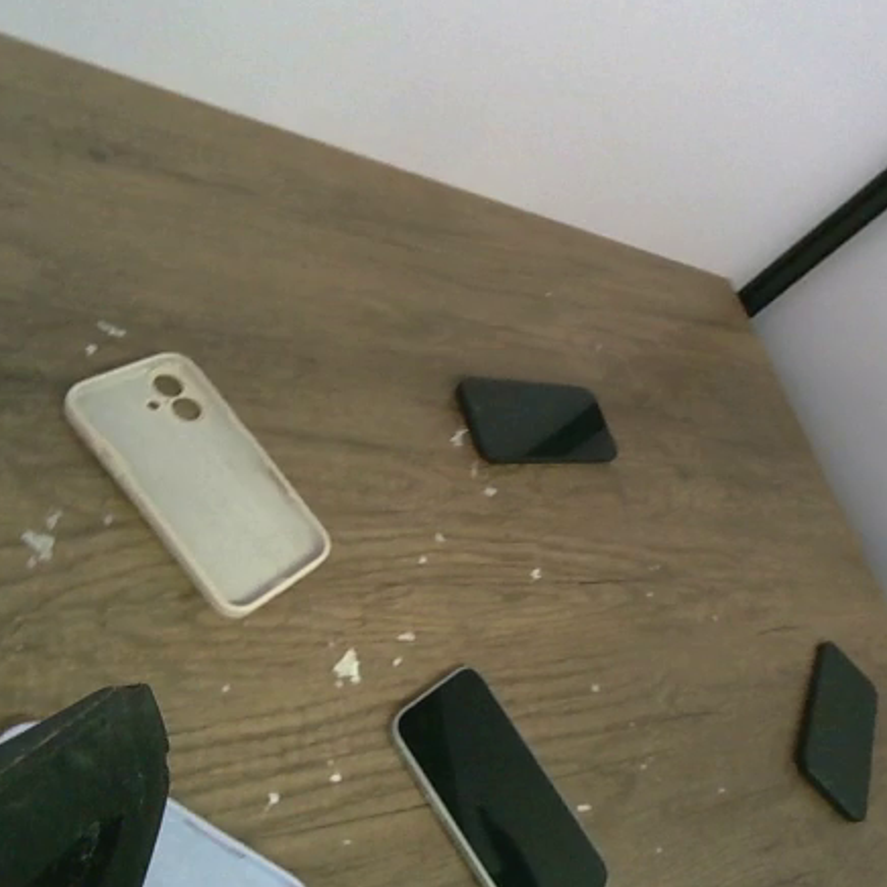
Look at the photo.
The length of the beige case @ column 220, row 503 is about 153 mm.
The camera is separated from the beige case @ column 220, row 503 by 436 mm.
